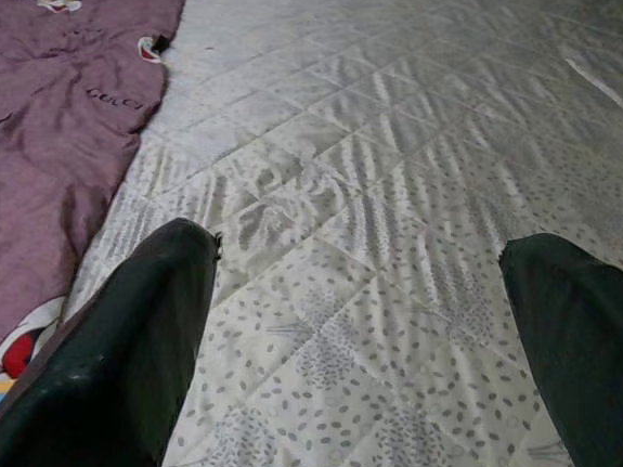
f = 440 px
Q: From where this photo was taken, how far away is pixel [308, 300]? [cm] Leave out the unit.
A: 46.4
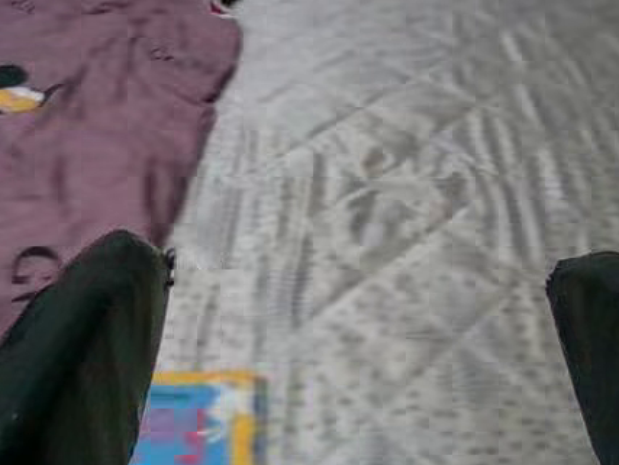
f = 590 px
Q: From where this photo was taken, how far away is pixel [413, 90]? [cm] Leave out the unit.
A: 70.7
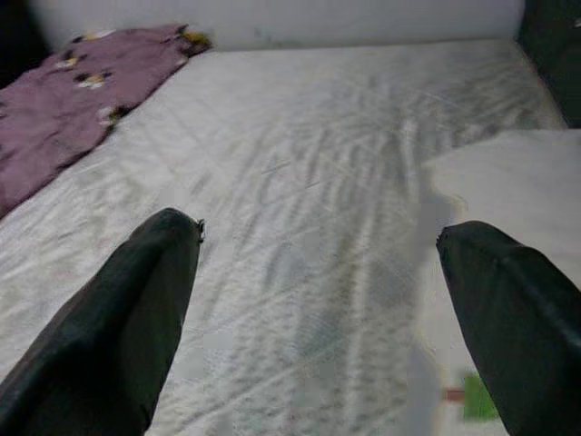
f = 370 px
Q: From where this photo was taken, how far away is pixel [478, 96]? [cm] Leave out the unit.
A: 88.5
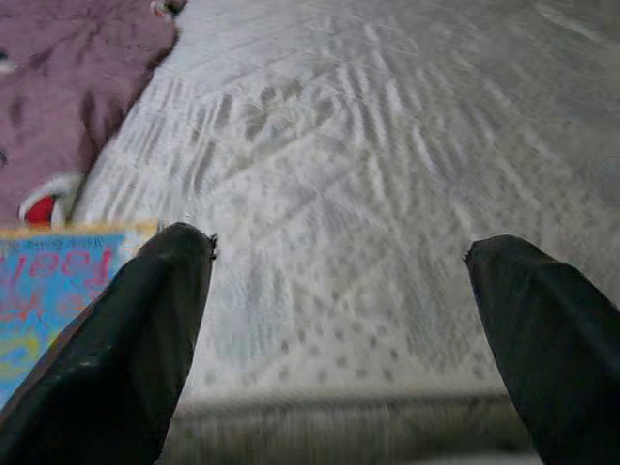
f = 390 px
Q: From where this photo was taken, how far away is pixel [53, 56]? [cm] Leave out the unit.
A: 64.6
